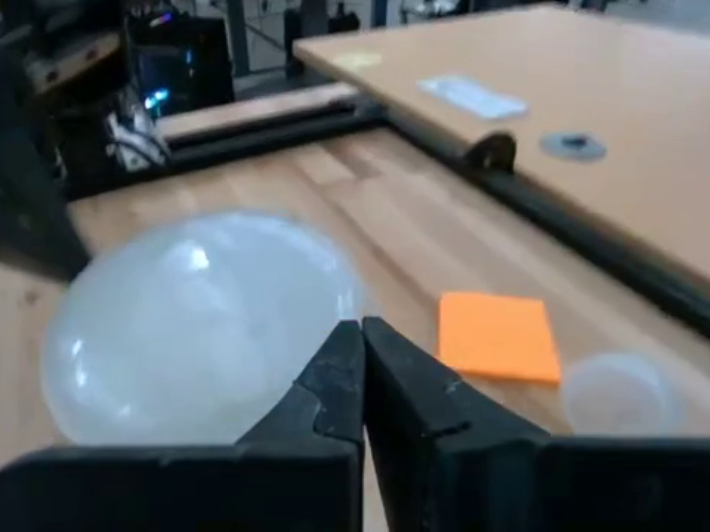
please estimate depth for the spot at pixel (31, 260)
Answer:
0.148 m.
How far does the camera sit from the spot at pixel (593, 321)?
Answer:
0.371 m.
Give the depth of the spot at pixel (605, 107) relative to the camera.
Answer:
0.726 m.
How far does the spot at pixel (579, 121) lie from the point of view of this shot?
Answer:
0.680 m.
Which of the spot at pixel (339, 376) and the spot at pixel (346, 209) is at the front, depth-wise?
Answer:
The spot at pixel (339, 376).
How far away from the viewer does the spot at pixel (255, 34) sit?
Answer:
3.372 m.
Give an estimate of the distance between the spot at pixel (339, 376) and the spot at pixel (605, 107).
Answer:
0.783 m.
